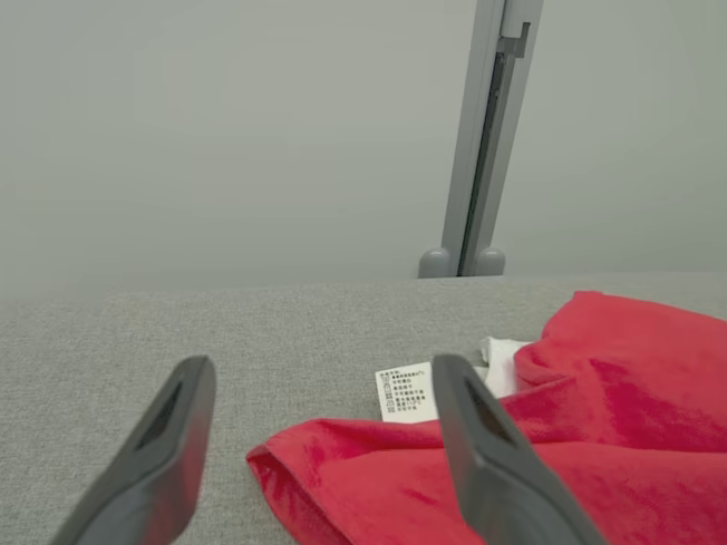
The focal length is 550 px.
* **the point at [704, 89] distance from the point at [679, 493] (cm):** 65.5
* **camera range to the point at [11, 464] (cm):** 21.7
* **farther object (the point at [704, 89] | the point at [469, 407]):** point at [704, 89]
* **the point at [679, 493] observed depth (cm):** 17.6
* **more distant: the point at [624, 373] or the point at [536, 94]:** point at [536, 94]
* **real distance the point at [624, 373] to the point at [536, 94] (cm):** 50.1
* **the point at [628, 65] depth from viewpoint (cm):** 65.9
